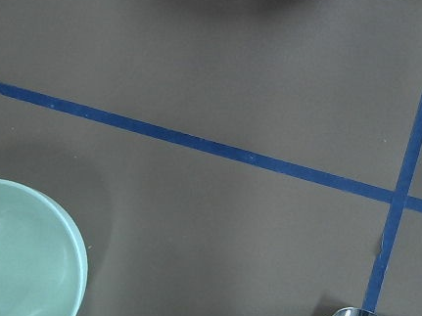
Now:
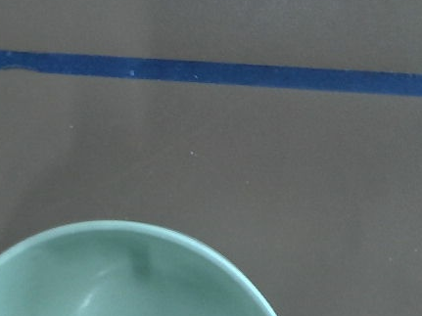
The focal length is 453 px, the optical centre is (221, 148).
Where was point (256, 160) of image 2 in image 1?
[109, 168]
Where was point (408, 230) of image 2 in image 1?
[183, 224]
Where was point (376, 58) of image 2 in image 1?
[185, 125]
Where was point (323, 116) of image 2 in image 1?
[151, 151]
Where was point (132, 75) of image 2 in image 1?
[52, 107]
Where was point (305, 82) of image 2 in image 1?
[145, 131]
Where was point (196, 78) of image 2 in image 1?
[86, 116]
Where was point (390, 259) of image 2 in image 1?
[170, 238]
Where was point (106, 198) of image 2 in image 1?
[23, 172]
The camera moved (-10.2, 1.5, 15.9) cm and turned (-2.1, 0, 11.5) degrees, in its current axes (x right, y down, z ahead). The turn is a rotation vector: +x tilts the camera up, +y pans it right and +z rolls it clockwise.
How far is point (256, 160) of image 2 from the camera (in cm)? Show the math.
Match in image 1: (109, 168)
Lens distortion: small
Corrected for the turn = (109, 168) rotated by (2.1, 0, -11.5) degrees = (114, 173)
Shift in x = 114 - 256 = -142 px
Pixels from centre = 114 - 221 = -107 px
Depth = (focal length * move right - pixels from centre * move ahead) / shift = (453 * (-10.2) - (-107) * 15.9) / (-142) = (-4620.6 - (-1701.3)) / (-142) = -2919.3 / (-142) = 20.6 cm
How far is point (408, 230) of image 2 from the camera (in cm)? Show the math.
Match in image 1: (183, 224)
Lens distortion: small
Corrected for the turn = (183, 224) rotated by (2.1, 0, -11.5) degrees = (197, 213)
Shift in x = 197 - 408 = -211 px
Pixels from centre = 197 - 221 = -24 px
Depth = (focal length * move right - pixels from centre * move ahead) / shift = (453 * (-10.2) - (-24) * 15.9) / (-211) = (-4620.6 - (-381.6)) / (-211) = -4239 / (-211) = 20.1 cm
